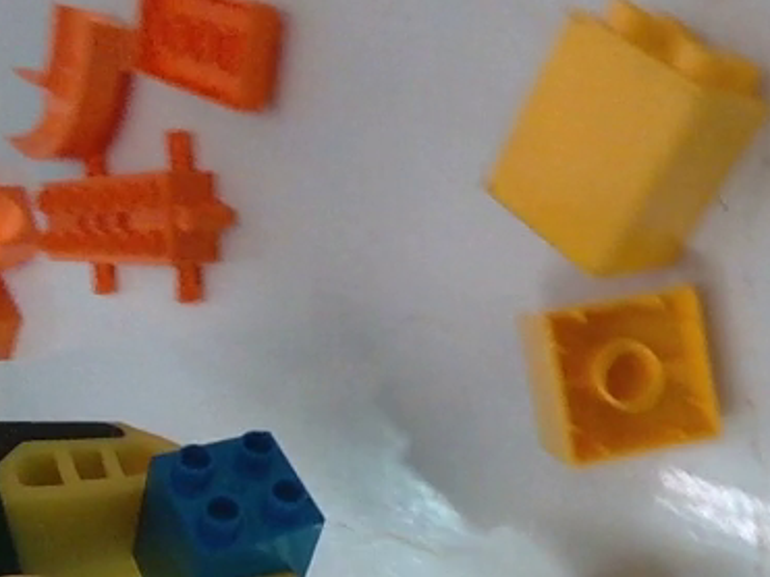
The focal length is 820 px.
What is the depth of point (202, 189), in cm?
27.4
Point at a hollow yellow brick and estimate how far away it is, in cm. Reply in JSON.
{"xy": [640, 115], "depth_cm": 13.8}
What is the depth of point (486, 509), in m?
0.216
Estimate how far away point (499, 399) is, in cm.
20.8
